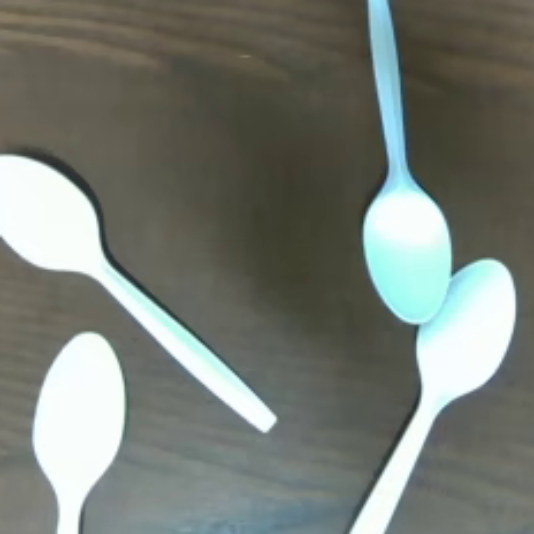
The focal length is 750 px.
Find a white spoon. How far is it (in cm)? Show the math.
Pixel: (84, 394)
Edges: (34, 453), (106, 467)
Size in pixels = sqrt((106 - 34)**2 + (467 - 453)**2) = 73 px
Real size ~ 3.1 cm
Distance from the camera = focal length * real size / size in pixels = 750 * 3.1 / 73 = 31.8 cm
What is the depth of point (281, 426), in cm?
30.8
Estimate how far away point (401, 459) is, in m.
0.30
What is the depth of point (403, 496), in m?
0.30
